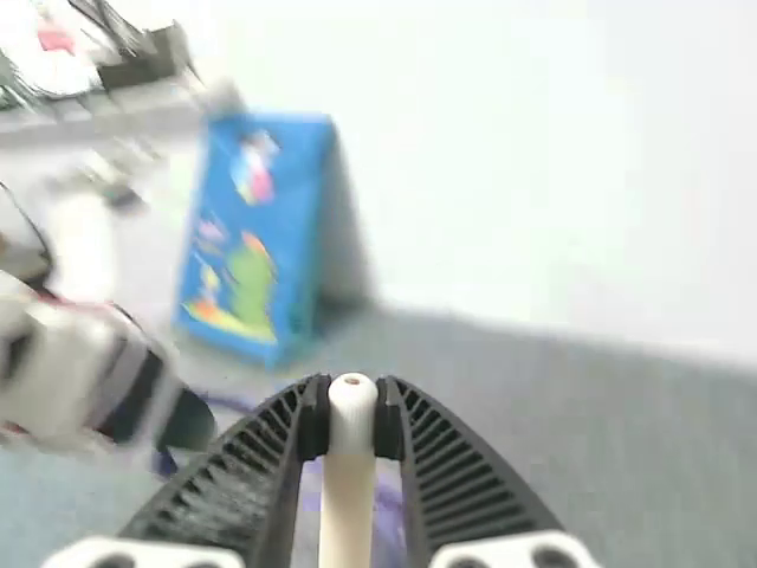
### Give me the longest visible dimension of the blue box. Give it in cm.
27.4

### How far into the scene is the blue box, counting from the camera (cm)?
59.6

